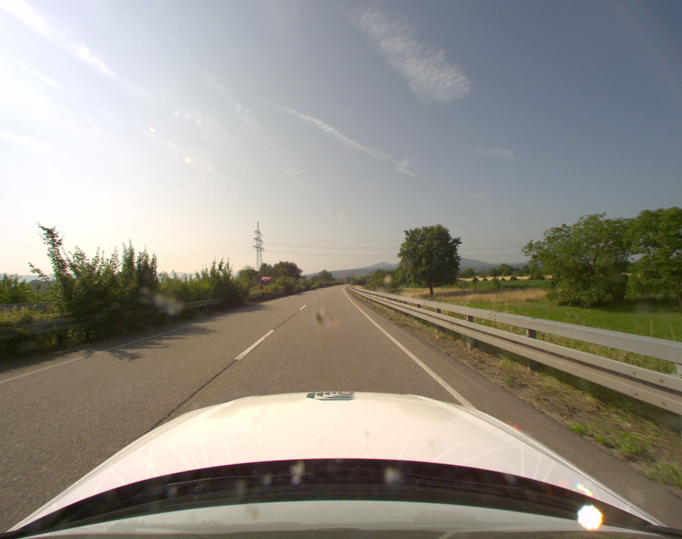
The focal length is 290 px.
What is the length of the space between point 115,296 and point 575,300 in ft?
166

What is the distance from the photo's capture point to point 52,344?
7.41 meters

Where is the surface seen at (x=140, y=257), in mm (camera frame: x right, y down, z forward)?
(-7565, -453, 10626)

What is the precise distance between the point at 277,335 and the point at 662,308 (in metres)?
48.7

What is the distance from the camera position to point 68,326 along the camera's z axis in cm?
766

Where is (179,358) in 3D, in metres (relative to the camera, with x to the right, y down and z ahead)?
(-3.51, 1.90, 6.06)

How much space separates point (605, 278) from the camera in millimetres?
37547

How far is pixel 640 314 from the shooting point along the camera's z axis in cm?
3403

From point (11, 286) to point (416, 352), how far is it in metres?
32.4

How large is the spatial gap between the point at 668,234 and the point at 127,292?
45401mm

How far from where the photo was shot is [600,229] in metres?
38.5

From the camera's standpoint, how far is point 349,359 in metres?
6.05

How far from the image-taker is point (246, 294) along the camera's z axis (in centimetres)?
2286

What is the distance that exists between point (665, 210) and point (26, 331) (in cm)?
5187

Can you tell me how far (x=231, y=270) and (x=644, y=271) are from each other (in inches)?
1636

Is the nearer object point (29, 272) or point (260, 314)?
point (29, 272)

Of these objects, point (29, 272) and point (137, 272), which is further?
point (137, 272)

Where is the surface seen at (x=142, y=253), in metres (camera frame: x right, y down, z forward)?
(-7.47, -0.59, 10.61)

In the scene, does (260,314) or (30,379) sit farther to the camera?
(260,314)

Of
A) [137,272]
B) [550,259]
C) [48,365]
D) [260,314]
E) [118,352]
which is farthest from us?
[550,259]

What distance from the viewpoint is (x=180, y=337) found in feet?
28.9

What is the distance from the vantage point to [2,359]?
608cm

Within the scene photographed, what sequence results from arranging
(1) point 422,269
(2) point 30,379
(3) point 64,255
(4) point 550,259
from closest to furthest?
(2) point 30,379 → (3) point 64,255 → (4) point 550,259 → (1) point 422,269
